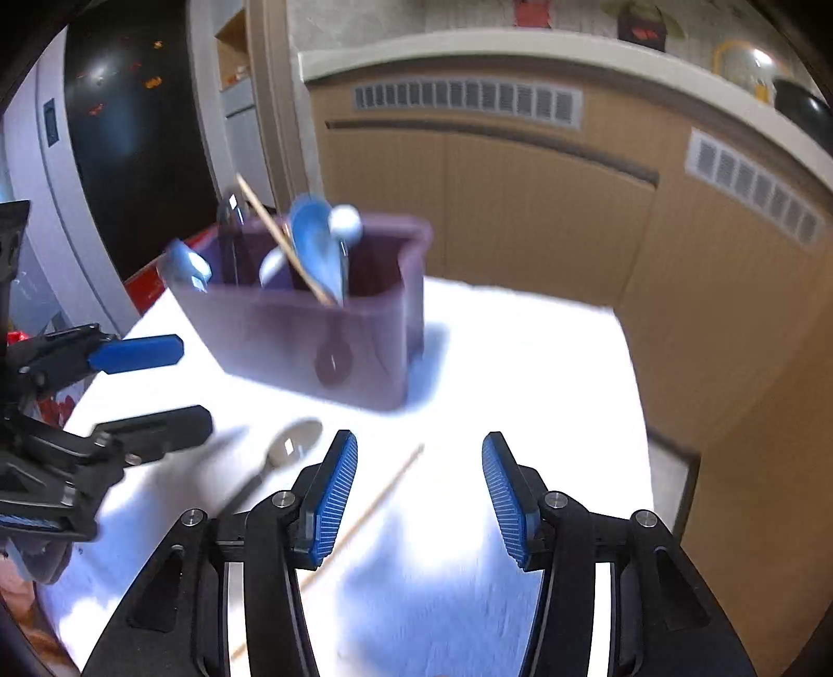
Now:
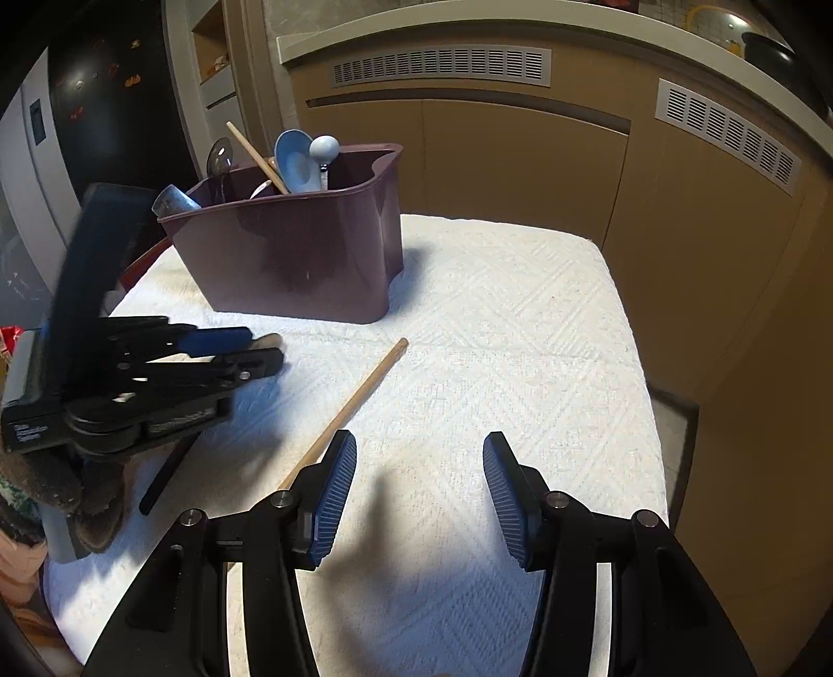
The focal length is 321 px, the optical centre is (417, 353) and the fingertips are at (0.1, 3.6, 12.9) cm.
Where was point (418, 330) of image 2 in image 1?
[437, 422]
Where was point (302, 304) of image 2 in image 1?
[319, 384]
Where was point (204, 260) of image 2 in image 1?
[214, 329]
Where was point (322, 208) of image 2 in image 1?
[347, 322]
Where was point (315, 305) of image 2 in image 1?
[333, 386]
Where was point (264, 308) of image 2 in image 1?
[279, 380]
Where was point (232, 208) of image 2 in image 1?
[247, 301]
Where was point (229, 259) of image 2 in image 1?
[242, 338]
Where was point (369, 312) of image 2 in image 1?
[389, 400]
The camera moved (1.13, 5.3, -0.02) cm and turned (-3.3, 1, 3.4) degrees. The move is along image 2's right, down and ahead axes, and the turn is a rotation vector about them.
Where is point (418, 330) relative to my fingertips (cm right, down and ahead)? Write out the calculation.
Match in image 1: (437, 422)
Lens distortion: small
Without the rotation = (437, 422) rotated by (3.3, -1, -3.4) degrees = (435, 402)
Disparity in y = 402 − 330 = 72 px
Pixels from centre = 402 − 353 = 49 px
Depth = (focal length × move down − pixels from centre × move ahead) ÷ disparity = (321 × 5.3 − 49 × (-0.02)) ÷ 72 = (1701.3 − (-0.98)) ÷ 72 = 1702.28 ÷ 72 = 23.6 cm
Right of the camera = (x − centre x) × depth ÷ focal length = (418 − 417) × 23.6 ÷ 321 = 0.1 cm
Down from the camera = (y − centre y) × depth ÷ focal length = (330 − 353) × 23.6 ÷ 321 = -1.7 cm
Offset = (right, down, depth) − fingertips = (0.1, -1.7, 23.6) − (0.1, 3.6, 12.9) = (0.0, -5.3, 10.7) cm
Between the fingers? no
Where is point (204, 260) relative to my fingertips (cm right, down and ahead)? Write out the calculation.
Match in image 1: (214, 329)
Lens distortion: too large to triangulate
Estimated depth ≈ 20.5 cm
Right of the camera ≈ -16.7 cm
Down from the camera ≈ -7.3 cm
Offset = (right, down, depth) − fingertips = (-16.7, -7.3, 20.5) − (0.1, 3.6, 12.9) = (-16.8, -10.9, 7.6) cm
Between the fingers? no
